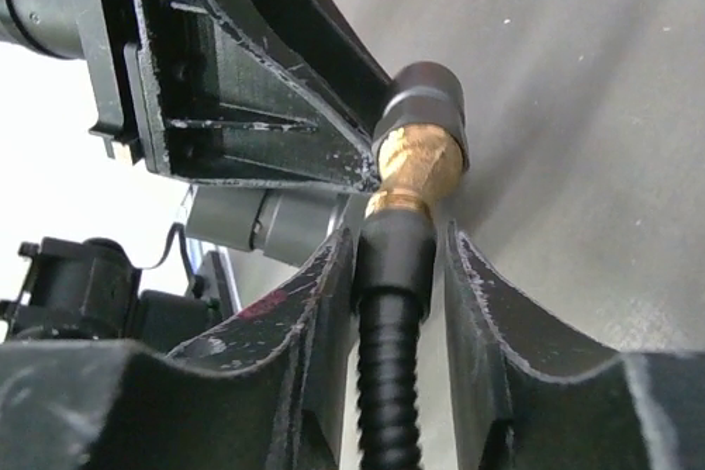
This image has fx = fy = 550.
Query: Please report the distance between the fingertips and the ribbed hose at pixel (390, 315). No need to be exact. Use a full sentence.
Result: Distance from the claw tips to the ribbed hose is estimated at 27 mm.
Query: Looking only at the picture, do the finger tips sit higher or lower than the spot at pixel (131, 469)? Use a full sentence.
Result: The finger tips are higher in the picture.
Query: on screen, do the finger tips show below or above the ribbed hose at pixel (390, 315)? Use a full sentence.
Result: The finger tips appear above the ribbed hose at pixel (390, 315) in the image.
